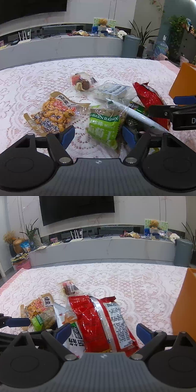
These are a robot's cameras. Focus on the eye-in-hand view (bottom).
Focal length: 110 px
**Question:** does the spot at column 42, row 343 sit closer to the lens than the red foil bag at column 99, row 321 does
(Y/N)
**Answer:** Y

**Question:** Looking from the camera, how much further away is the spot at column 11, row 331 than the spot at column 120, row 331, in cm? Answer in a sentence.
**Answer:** From the camera, the spot at column 11, row 331 is more distant than the spot at column 120, row 331 by 7.0 centimeters.

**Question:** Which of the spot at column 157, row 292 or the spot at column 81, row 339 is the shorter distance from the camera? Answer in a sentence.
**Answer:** Between the spot at column 157, row 292 and the spot at column 81, row 339, the one closer to the camera is the spot at column 81, row 339.

